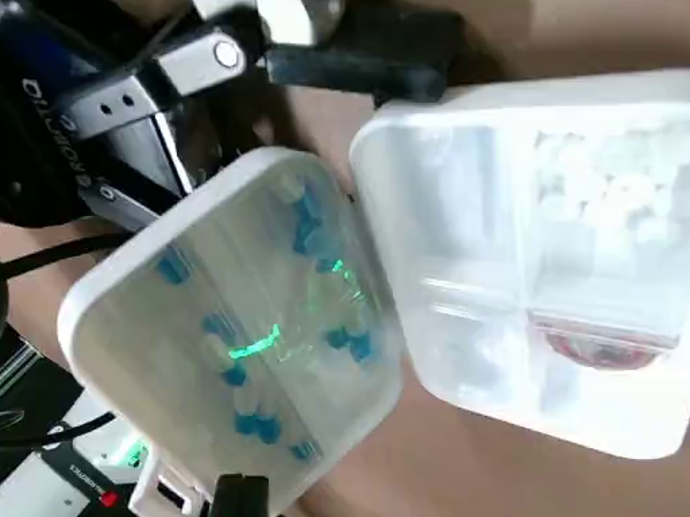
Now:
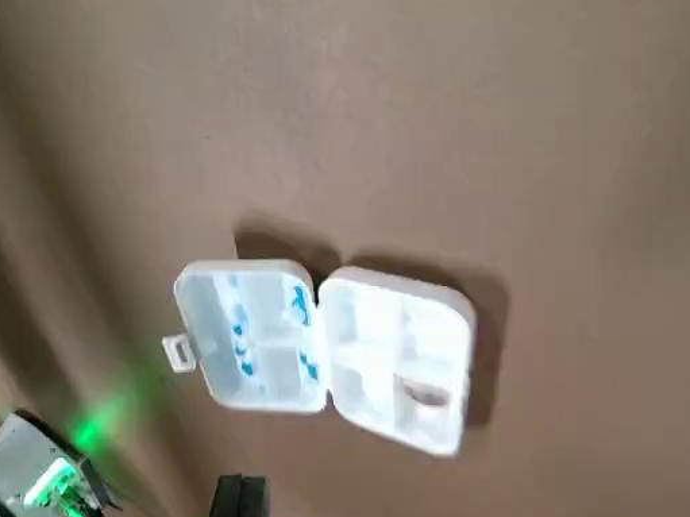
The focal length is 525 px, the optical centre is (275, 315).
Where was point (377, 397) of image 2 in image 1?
[498, 358]
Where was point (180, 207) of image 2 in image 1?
hidden
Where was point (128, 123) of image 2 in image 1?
out of view
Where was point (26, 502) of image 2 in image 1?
[113, 463]
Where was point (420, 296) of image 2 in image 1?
[599, 111]
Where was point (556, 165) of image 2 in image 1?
out of view
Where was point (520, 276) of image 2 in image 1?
out of view
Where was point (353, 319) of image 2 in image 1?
[436, 205]
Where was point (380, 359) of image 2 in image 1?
[498, 286]
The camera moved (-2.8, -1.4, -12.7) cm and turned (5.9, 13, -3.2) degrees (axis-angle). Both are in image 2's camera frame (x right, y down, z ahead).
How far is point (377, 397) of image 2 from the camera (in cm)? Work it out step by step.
In image 1: (498, 358)
Lens distortion: small
Corrected for the turn = (498, 358) rotated by (-5.9, -13, 3.2) degrees = (366, 417)
Parallax in y = 417 - 397 = 20 px
Pixels from centre = 417 - 315 = 102 px
Depth = (focal length × move down - pixels from centre × move ahead) / parallax = (525 × (-1.4) - 102 × (-12.7)) / 20 = (-735 - (-1295.4)) / 20 = 560.4 / 20 = 28.0 cm
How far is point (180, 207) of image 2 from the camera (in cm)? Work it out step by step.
In image 1: hidden, so can't triangulate
Depth by eye ≈ 30.2 cm
